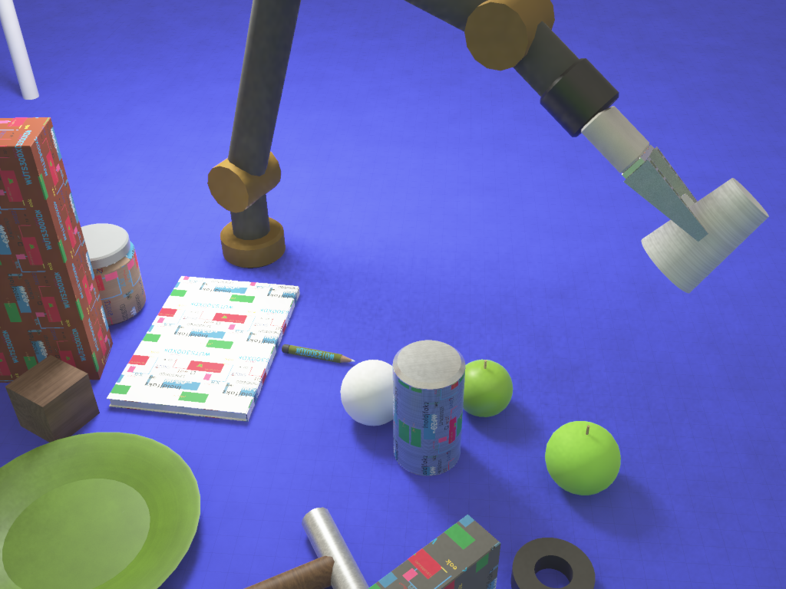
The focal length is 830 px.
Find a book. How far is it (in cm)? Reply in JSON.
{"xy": [207, 349], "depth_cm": 93.5}
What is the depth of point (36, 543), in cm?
73.8
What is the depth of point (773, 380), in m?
0.91
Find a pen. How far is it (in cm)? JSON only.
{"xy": [315, 353], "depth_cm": 93.3}
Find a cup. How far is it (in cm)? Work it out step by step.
Pixel: (722, 226)
Edges: (661, 271), (745, 189)
Size in pixels = √((745 − 661)² + (271 − 189)²) = 117 px
Physical size ≈ 10.1 cm
Distance = focal length × physical size / size in pixels = 830 × 10.1 / 117 = 71.6 cm
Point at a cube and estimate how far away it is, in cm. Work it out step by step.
Pixel: (53, 399)
Edges: (20, 423), (88, 376)
Size in pixels = √((88 − 20)² + (423 − 376)²) = 83 px
Physical size ≈ 8.8 cm
Distance = focal length × physical size / size in pixels = 830 × 8.8 / 83 = 88.0 cm
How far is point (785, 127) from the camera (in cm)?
140.0
